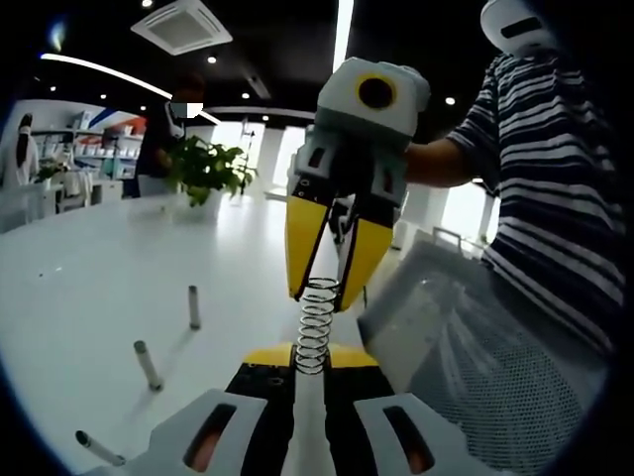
Along the camera's viewing axis, the spot at [410, 217] is 429 cm out.
The distance between the lens and the spot at [463, 383] is 14 cm.
Between the spot at [316, 214] and the spot at [148, 179], the one lying at greater depth is the spot at [148, 179].
The z-distance from the camera to the spot at [316, 206] is 11 cm.
The photo places the spot at [215, 336] at a depth of 22 cm.
The camera sees the spot at [311, 246] at a depth of 10 cm.
The estimated distance from the spot at [215, 336] to the spot at [148, 179] is 131 cm.
